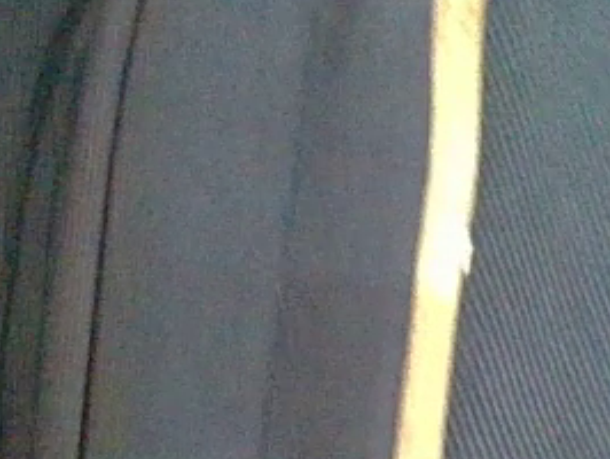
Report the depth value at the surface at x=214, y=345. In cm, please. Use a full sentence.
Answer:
From the viewpoint of this photo, the surface at x=214, y=345 is 11.3 cm away.
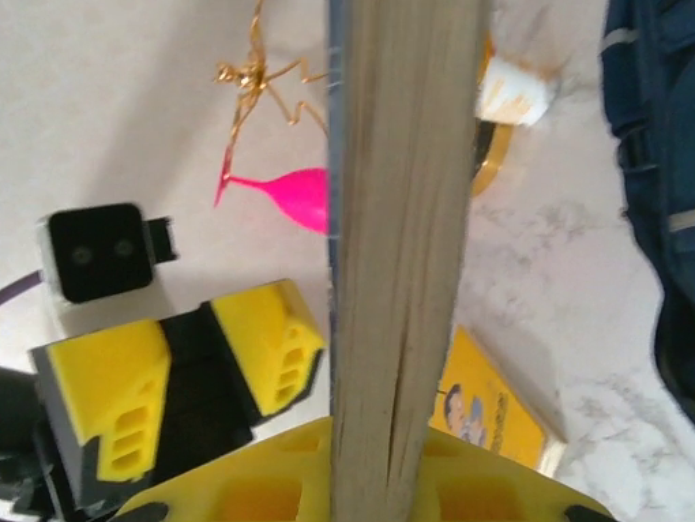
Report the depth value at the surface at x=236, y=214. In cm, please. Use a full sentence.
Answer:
From the viewpoint of this photo, the surface at x=236, y=214 is 80.2 cm away.
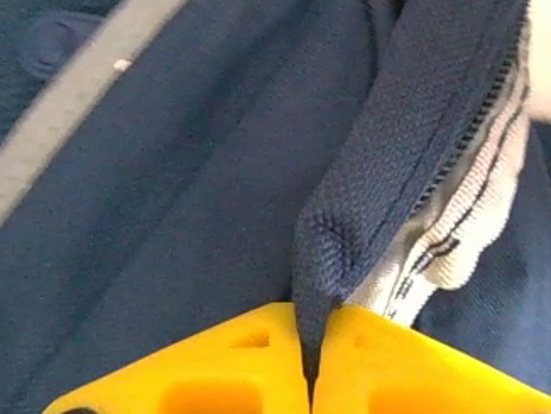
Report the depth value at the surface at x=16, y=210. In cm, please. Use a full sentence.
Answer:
From the viewpoint of this photo, the surface at x=16, y=210 is 16.6 cm away.
